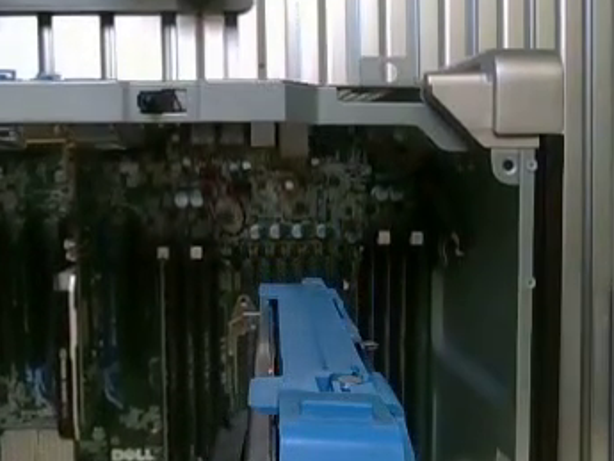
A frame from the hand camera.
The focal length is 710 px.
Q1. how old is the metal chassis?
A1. Can't tell from the photo.

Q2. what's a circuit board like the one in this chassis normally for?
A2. It connects a computer's components so they can work together.

Q3. Who's farther from the camera here, the motherboard at (143, 305) or the blue carrier at (326, 436)? Reply in plain English.
A3. That would be the motherboard.

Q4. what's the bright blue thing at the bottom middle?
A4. It's a blue plastic bracket or carrier-like part sitting over the circuit board.

Q5. Tell me the distance between the motherboard at (143, 305) and the blue carrier at (326, 436). Roughly is fine. Reply in plain English.
A5. Somewhere around 13 inches.

Q6. From where this photo was taken, how far away is pixel (468, 264)? Roughly is fine. Reply in plain English.
A6. 16 inches, roughly.

